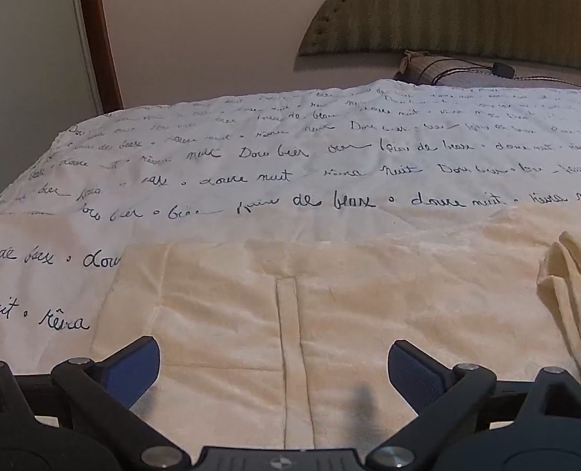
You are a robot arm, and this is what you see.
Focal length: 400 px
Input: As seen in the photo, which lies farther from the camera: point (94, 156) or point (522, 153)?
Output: point (94, 156)
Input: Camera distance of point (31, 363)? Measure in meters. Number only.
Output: 0.208
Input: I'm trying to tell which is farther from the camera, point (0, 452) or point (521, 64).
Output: point (521, 64)
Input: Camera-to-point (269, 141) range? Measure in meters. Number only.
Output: 0.488
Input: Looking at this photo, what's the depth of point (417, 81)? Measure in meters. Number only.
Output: 1.173
